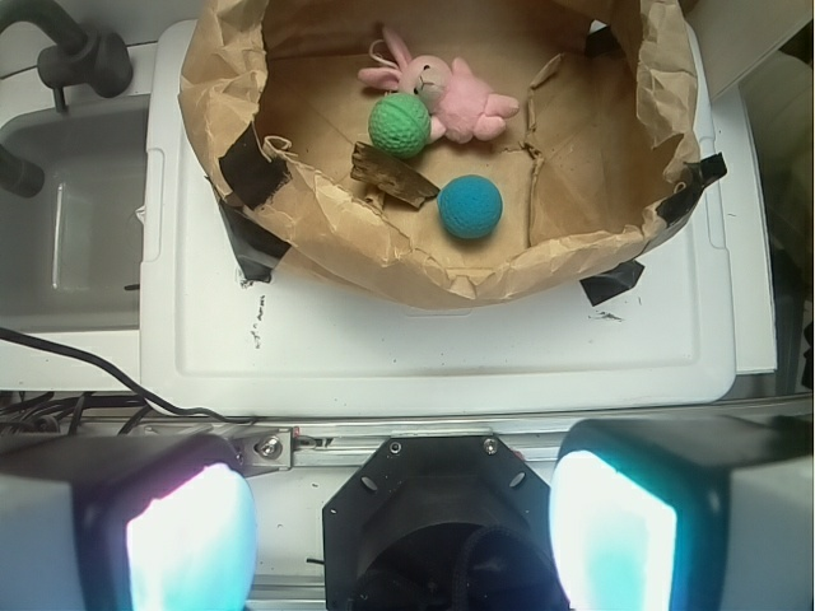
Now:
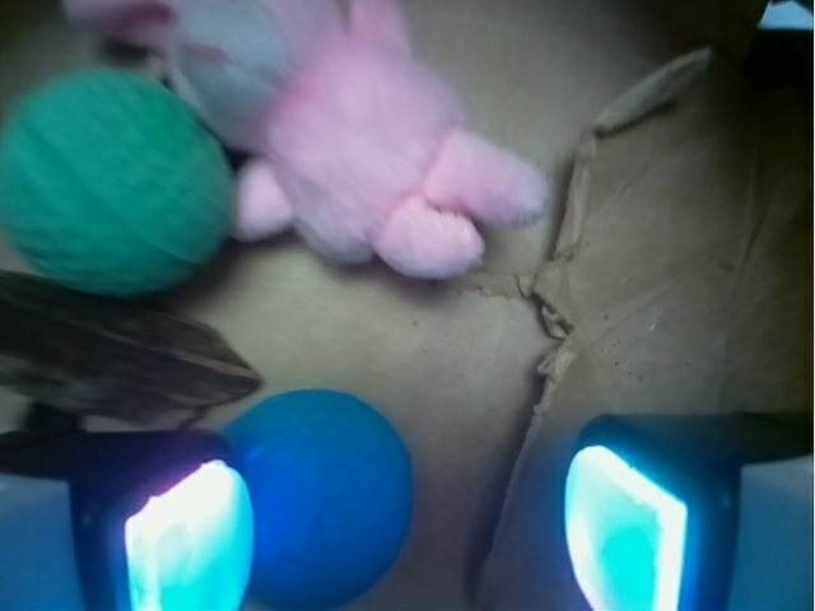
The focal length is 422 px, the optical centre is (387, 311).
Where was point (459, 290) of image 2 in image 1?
[499, 152]
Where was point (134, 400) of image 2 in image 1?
[409, 191]
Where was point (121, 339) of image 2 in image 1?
[407, 168]
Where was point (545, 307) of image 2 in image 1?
[530, 148]
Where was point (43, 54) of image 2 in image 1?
[337, 95]
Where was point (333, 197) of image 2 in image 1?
[461, 118]
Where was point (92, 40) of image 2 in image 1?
[355, 89]
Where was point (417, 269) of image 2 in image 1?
[487, 134]
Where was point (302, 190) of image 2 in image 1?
[451, 118]
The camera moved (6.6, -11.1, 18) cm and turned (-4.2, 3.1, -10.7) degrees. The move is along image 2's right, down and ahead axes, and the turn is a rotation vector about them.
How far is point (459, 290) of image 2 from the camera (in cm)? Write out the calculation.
Match in image 1: (499, 152)
Lens distortion: small
Without the rotation = (499, 152) rotated by (4.2, -3.1, 10.7) degrees = (509, 141)
Parallax in y = 141 - 290 = -149 px
Pixels from centre = 141 - 311 = -170 px
Depth = (focal length × move down - pixels from centre × move ahead) / parallax = (422 × (-11.1) - (-170) × 18) / (-149) = (-4684.2 - (-3060)) / (-149) = -1624.2 / (-149) = 10.9 cm
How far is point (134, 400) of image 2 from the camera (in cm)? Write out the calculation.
Match in image 1: (409, 191)
Lens distortion: small
Without the rotation = (409, 191) rotated by (4.2, -3.1, 10.7) degrees = (412, 162)
Parallax in x = 412 - 134 = 278 px
Pixels from centre = 412 - 387 = 25 px
Depth = (focal length × move right - pixels from centre × move ahead) / parallax = (422 × 6.6 - 25 × 18) / 278 = (2785.2 - 450) / 278 = 2335.2 / 278 = 8.4 cm
